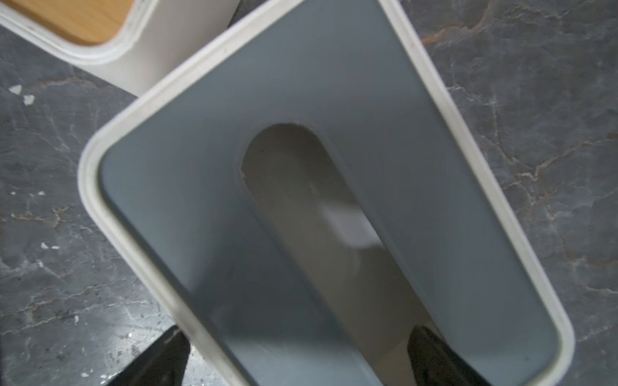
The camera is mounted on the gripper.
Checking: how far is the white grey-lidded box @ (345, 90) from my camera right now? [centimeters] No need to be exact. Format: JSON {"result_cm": 9}
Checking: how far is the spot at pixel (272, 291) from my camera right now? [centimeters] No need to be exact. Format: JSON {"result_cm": 9}
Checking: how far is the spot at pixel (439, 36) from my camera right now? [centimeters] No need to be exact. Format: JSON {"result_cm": 15}
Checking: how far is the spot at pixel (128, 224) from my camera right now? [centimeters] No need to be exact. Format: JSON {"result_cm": 8}
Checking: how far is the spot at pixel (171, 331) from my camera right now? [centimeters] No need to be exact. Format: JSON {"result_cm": 9}
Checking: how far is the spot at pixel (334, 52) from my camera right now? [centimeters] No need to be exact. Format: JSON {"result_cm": 9}
